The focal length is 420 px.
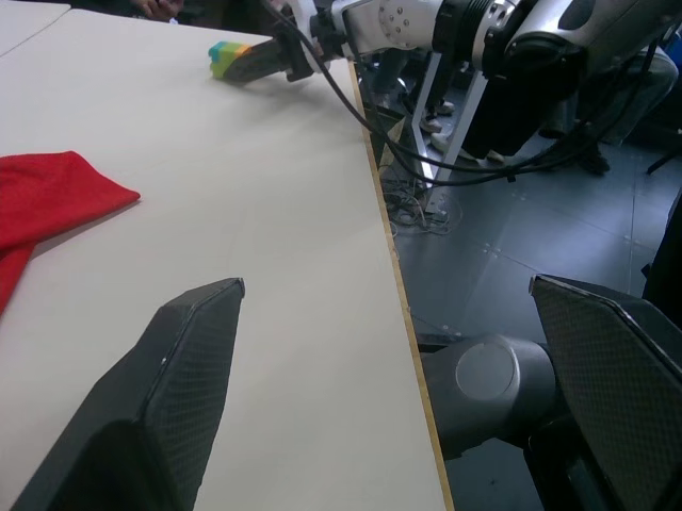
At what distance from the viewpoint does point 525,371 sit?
0.366 m

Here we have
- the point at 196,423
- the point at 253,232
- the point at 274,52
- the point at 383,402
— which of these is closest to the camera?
the point at 196,423

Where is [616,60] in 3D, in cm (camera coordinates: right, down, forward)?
(19.3, -13.6, 28.9)

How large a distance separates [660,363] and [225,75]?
1.608ft

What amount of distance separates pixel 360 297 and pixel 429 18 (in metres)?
0.252

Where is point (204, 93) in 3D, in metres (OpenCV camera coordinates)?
(-0.144, -0.170, 0.438)

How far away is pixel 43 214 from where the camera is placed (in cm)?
26.9

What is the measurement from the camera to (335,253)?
0.287 metres

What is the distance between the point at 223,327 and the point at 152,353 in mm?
21

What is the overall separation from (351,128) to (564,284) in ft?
1.178

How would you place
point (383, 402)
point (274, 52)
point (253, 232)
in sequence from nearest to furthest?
point (383, 402) → point (253, 232) → point (274, 52)

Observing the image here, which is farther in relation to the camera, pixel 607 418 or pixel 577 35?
pixel 577 35

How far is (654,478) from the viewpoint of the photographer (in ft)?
0.203

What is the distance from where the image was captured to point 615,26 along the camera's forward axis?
0.273 m

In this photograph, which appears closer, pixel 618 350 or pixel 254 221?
pixel 618 350

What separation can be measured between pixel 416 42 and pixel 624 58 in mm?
164

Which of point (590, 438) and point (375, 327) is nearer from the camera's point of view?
point (590, 438)

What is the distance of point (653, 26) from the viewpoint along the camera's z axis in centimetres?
26.8

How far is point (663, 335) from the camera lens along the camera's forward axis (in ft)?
0.219

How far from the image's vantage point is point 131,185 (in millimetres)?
310

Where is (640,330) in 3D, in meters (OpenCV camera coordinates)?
(0.049, 0.013, 0.068)

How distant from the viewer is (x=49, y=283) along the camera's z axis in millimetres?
237

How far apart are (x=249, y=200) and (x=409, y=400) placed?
0.187 meters
